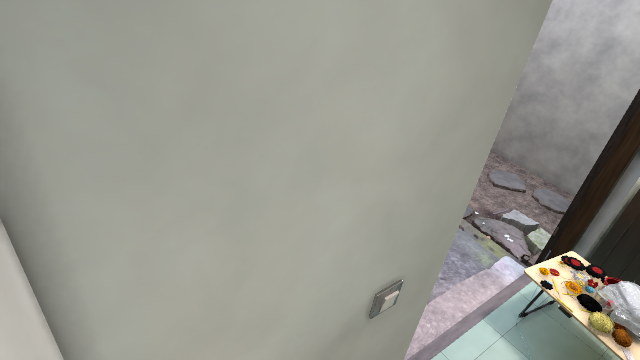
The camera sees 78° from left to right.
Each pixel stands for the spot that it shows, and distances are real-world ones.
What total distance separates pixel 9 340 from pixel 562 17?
14.736ft

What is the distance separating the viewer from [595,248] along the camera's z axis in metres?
2.742

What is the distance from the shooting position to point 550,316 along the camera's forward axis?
8.137 ft

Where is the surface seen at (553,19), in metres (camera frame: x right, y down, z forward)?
(2.194, -1.508, 3.727)

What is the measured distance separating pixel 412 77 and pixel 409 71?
14mm

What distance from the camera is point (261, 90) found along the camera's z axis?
430 mm

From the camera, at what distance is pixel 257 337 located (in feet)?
2.274

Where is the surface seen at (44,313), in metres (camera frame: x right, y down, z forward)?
(-0.288, 0.139, 0.414)

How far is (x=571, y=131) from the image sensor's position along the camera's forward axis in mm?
3856

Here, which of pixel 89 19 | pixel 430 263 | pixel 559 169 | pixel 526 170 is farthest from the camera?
pixel 526 170

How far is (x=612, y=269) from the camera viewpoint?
2.623 m

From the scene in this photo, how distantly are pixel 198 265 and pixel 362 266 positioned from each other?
0.373 metres

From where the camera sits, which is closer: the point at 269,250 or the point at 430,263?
the point at 269,250

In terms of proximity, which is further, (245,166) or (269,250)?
(269,250)

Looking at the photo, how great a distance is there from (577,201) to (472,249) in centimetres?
81.9

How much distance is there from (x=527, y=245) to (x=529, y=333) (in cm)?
107.3

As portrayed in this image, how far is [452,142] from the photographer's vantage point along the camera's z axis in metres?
0.744

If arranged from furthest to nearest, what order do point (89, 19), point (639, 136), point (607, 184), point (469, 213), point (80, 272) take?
point (469, 213) > point (607, 184) > point (639, 136) > point (80, 272) > point (89, 19)

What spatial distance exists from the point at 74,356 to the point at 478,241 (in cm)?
313.2

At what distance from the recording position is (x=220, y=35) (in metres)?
0.371

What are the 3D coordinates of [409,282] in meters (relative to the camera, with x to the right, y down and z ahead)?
(0.223, 0.255, 0.988)

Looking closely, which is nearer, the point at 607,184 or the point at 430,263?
the point at 430,263

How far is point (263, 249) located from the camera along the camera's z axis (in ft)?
1.887
